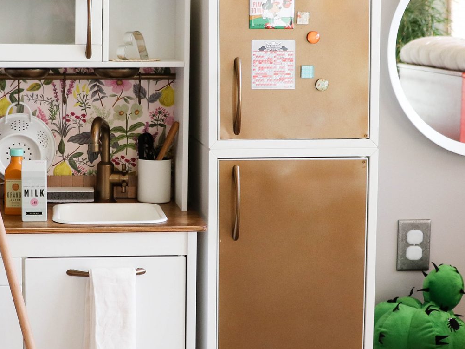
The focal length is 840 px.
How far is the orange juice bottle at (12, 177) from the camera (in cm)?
254.7
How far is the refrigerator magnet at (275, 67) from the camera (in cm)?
243.8
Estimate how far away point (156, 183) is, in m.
2.74
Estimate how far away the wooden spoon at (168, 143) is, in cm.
268.5
